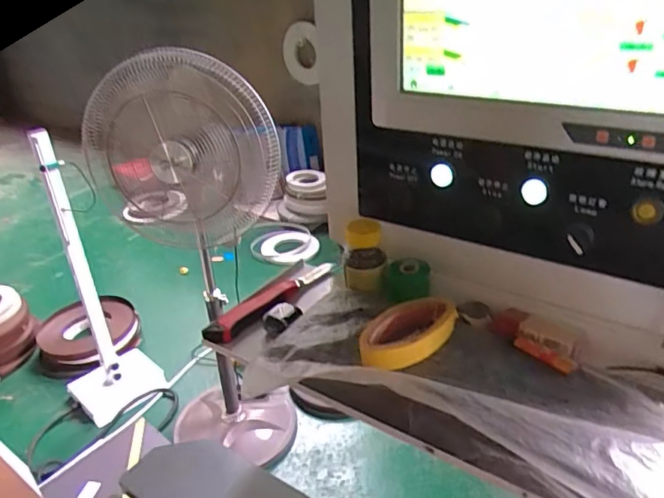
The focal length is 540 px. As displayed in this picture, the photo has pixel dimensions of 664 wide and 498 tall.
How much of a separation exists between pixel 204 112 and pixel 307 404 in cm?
110.9

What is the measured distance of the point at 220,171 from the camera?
120.4cm

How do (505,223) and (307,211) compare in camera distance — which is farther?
(307,211)

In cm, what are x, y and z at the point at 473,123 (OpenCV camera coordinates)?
(15.7, -13.9, 59.6)

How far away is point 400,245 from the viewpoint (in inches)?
28.33

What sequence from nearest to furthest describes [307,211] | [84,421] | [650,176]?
[650,176] → [84,421] → [307,211]

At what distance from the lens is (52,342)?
81.72 inches

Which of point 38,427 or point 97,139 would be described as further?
point 38,427

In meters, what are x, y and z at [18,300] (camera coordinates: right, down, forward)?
(-1.218, 0.200, 2.088)

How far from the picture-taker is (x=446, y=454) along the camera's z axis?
487mm

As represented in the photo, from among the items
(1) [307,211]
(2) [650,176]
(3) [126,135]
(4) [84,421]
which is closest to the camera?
(2) [650,176]

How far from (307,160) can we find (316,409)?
4.715 feet

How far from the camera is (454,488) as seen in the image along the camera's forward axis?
1.627 meters

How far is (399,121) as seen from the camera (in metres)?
0.645

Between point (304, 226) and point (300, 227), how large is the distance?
2.5cm

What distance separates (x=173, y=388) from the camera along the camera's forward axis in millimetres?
2040

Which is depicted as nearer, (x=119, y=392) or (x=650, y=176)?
(x=650, y=176)

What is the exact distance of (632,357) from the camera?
572mm

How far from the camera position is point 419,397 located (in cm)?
48.0

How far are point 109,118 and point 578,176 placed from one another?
3.235 feet

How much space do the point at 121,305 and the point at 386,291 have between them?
5.974 feet

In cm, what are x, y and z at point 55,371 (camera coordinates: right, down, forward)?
(-104.0, 46.2, 202.6)

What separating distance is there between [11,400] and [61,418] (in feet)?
0.721
